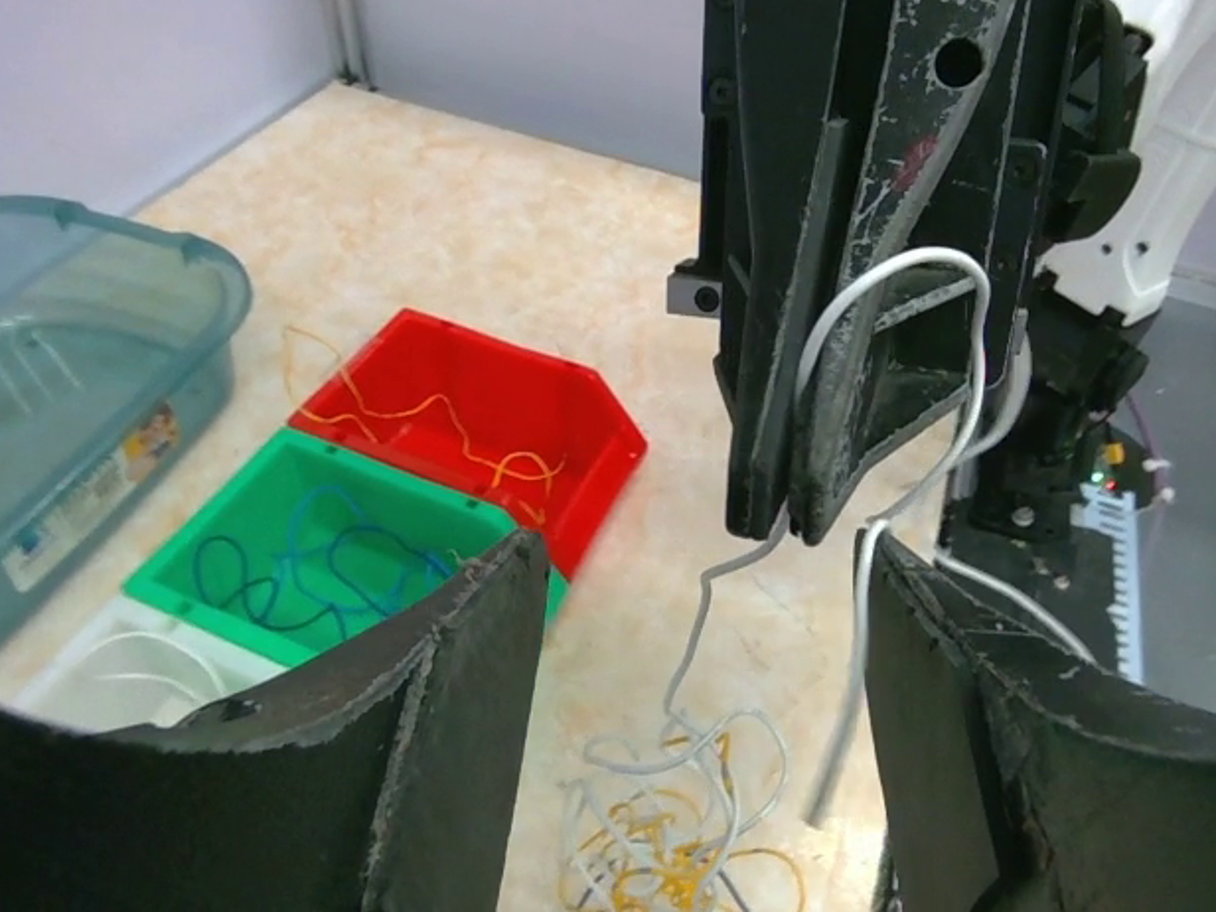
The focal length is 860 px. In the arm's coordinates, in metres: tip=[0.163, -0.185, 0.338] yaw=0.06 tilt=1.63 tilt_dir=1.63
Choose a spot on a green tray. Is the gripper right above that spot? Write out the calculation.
Green tray: pixel (291, 496)
Going straight down, the gripper lands at: (696, 549)
Offset right in the image ≈ -0.213 m
Offset up in the image ≈ 0.216 m
Image right, in the arm's axes = (cos(yaw), sin(yaw)) = (cos(0.06), sin(0.06)) = (0.998, 0.060)
Image up, in the arm's axes = (-sin(yaw), cos(yaw)) = (-0.060, 0.998)
Move = offset right × image right + offset up × image up = -0.213 × (0.998, 0.060) + 0.216 × (-0.060, 0.998) = (-0.226, 0.203) m
New position = tip + move = (0.163, -0.185) + (-0.226, 0.203) = (-0.063, 0.018) m
Length of the move = √((-0.226)² + 0.203²) = 0.304 m
Lined up (within 0.02 m)? 0.304 ≥ 0.02, so no
